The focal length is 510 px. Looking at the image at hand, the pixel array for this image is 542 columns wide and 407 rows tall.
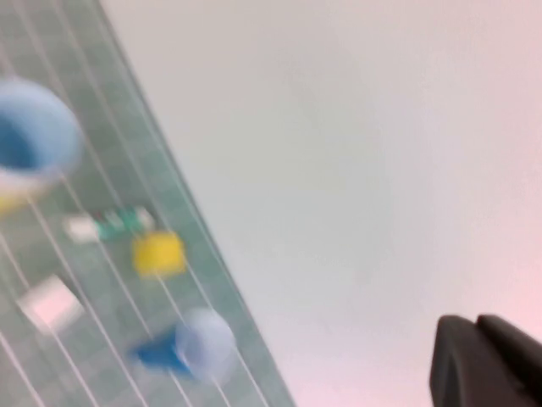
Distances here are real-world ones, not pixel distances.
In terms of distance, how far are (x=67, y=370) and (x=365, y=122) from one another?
0.347 metres

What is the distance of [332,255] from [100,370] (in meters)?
0.249

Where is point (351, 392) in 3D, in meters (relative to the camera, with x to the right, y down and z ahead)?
(0.094, 0.199, 0.562)

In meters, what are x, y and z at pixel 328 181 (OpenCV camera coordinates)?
(0.061, -0.027, 0.490)

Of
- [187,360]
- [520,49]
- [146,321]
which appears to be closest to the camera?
[520,49]

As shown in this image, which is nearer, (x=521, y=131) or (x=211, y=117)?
(x=521, y=131)

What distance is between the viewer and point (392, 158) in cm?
43.7

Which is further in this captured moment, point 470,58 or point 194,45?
point 194,45

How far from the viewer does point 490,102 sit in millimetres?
383

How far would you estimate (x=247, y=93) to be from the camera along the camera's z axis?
525mm

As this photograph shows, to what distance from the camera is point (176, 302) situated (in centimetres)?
56.2

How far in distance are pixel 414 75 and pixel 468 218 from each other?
12.1 centimetres

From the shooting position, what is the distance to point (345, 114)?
455mm

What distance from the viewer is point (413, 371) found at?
19.67 inches

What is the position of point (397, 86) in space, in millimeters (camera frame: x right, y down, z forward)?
(107, -99, 416)

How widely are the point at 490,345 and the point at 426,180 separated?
0.344 meters

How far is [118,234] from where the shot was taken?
1.760 feet

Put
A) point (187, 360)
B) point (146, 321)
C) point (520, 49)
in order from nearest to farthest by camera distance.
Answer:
point (520, 49) < point (187, 360) < point (146, 321)

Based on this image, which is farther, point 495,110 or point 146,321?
point 146,321

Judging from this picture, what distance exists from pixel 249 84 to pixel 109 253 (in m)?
0.224

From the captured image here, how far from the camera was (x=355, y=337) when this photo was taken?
0.532 meters

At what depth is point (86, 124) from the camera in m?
0.548

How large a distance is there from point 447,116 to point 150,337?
1.167 feet
